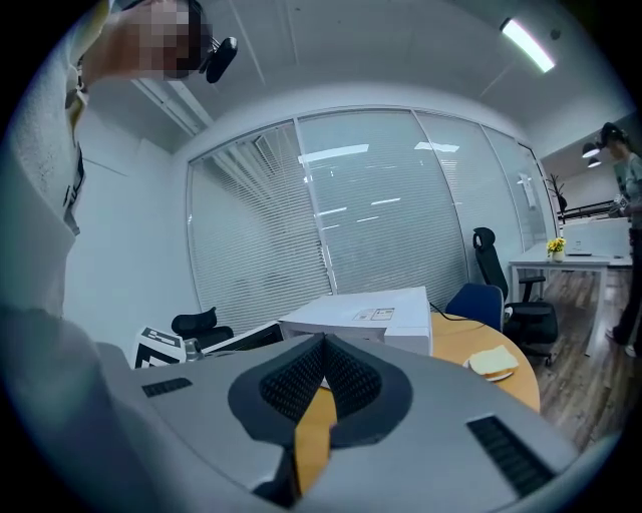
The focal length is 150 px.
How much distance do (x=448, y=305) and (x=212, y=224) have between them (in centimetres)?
192.3

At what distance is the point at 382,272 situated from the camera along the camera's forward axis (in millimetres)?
1010

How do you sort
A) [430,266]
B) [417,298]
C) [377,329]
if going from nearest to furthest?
1. [377,329]
2. [417,298]
3. [430,266]

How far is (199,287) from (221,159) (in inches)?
44.10

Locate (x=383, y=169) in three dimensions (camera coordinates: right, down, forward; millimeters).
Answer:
(457, -665, 1026)

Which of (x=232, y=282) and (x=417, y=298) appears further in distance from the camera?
(x=232, y=282)

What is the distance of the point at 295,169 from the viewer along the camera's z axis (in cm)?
103.7

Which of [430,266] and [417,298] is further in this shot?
[430,266]

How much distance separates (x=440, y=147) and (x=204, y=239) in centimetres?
225.0

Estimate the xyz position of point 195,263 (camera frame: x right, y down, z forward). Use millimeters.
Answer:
(-1075, 56, 1039)

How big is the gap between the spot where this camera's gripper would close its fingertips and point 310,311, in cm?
43.3

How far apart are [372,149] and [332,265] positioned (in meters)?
0.969

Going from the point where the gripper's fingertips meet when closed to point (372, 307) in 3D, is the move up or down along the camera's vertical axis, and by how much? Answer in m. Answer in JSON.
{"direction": "down", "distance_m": 0.096}

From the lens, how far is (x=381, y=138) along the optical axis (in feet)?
3.392

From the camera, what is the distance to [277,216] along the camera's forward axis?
3.385 feet

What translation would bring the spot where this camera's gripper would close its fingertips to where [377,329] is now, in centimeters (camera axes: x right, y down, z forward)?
(12.0, 10.2, 18.6)

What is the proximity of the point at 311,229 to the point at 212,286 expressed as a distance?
90.3 centimetres

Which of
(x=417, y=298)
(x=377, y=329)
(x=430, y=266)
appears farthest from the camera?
(x=430, y=266)

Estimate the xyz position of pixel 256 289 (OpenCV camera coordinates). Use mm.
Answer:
(-487, 236, 1022)

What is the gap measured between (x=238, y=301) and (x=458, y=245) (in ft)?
5.906

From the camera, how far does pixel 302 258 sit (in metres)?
1.022

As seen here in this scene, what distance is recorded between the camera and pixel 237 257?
103.1cm

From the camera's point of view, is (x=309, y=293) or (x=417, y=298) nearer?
(x=417, y=298)

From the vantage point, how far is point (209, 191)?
1052 millimetres

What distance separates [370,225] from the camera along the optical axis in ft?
3.342

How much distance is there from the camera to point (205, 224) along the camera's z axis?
1045 millimetres

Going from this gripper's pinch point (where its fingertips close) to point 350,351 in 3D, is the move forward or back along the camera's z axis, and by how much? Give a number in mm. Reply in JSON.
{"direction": "back", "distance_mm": 28}
